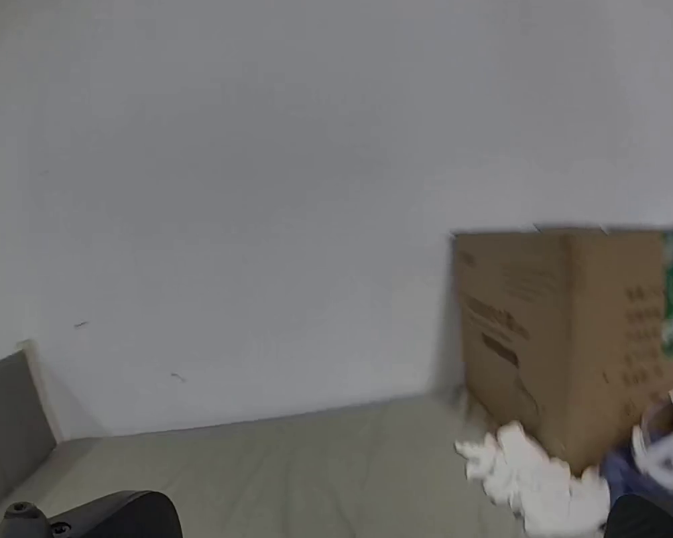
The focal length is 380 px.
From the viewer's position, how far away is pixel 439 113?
1.103 meters

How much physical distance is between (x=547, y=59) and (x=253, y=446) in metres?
1.563

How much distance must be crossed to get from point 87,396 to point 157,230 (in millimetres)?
646

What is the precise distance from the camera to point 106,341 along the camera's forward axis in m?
1.129

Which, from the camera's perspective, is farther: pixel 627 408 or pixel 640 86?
pixel 640 86

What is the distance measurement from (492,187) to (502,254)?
1.397 feet

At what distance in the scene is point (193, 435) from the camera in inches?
41.66

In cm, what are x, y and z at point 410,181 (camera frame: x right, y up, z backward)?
(21.7, 26.8, -112.0)

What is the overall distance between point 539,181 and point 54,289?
1.682 metres

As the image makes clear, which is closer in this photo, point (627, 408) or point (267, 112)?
point (627, 408)

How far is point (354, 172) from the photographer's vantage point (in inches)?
43.91

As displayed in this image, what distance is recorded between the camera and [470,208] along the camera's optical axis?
112.9 centimetres

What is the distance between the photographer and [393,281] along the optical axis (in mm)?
1141

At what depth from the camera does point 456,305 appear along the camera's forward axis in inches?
45.30

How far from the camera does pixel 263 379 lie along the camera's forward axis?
1.148 meters

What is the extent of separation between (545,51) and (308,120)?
2.842ft

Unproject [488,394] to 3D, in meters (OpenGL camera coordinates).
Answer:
(0.407, -0.337, -0.931)

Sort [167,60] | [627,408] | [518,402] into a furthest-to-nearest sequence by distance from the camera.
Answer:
1. [167,60]
2. [518,402]
3. [627,408]

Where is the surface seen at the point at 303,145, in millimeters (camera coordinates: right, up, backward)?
(-102, 367, -1107)

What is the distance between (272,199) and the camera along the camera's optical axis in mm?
1117

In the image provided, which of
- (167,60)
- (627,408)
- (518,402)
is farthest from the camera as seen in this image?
(167,60)

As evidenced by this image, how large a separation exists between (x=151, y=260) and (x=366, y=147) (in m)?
0.738
